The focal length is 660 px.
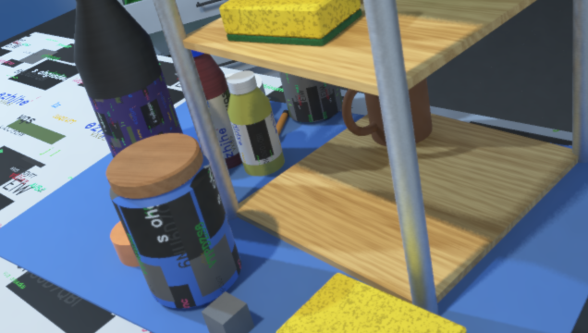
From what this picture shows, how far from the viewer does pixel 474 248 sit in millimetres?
555

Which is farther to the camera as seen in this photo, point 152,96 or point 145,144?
point 152,96

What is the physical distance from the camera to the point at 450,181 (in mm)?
641

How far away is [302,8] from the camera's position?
48.7 centimetres

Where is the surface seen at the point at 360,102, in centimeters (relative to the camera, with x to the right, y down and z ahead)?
(8.4, -8.2, 84.1)

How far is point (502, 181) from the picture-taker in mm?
623

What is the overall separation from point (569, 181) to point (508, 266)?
0.130 meters

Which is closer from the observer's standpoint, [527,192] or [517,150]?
[527,192]

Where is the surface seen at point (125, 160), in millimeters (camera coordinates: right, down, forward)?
(-139, -5, 543)

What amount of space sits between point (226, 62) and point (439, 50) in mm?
2164

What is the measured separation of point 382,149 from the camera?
28.19 inches

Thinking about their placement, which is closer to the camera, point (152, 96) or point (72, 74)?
point (152, 96)

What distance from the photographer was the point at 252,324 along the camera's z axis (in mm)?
539

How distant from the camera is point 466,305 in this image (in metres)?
0.514

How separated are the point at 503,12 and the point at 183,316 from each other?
35.7cm

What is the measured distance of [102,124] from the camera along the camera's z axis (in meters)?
0.648

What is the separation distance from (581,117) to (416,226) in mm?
250
